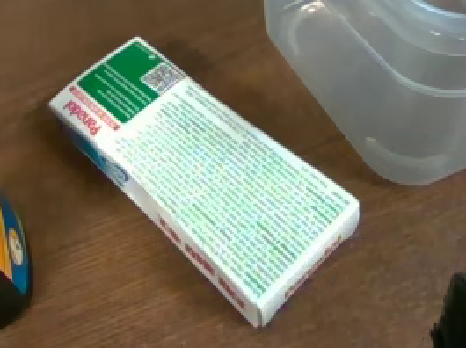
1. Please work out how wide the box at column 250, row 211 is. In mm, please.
51 millimeters.
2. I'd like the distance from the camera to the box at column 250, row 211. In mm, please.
198 millimeters.
